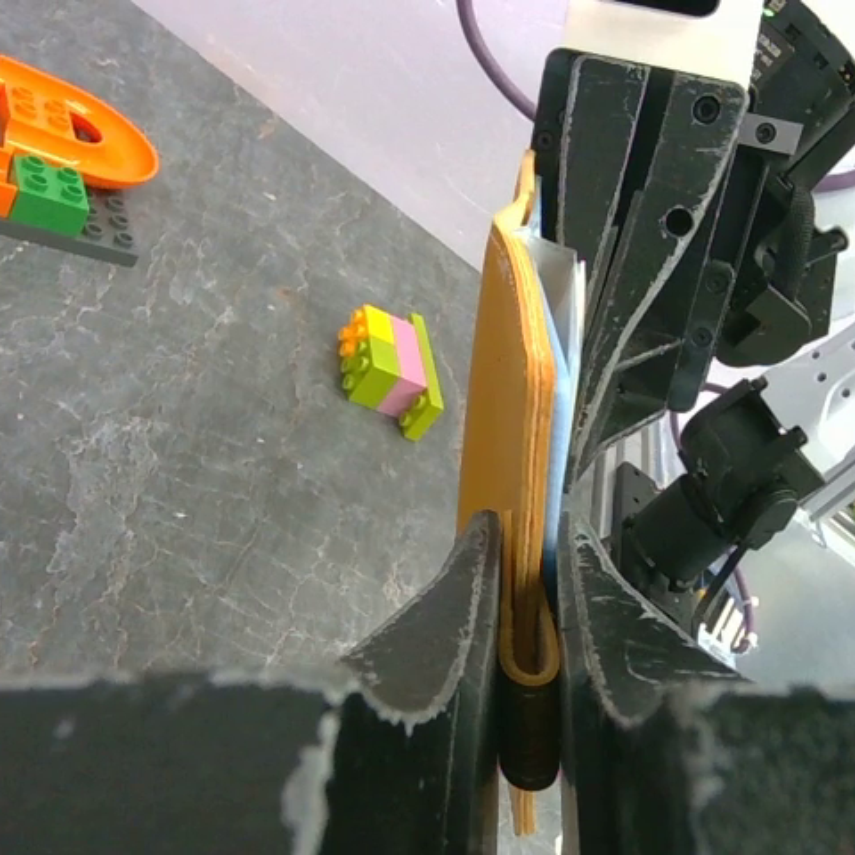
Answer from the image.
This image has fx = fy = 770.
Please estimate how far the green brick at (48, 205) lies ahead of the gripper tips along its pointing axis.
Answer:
25.0 cm
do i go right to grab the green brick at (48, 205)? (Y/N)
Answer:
N
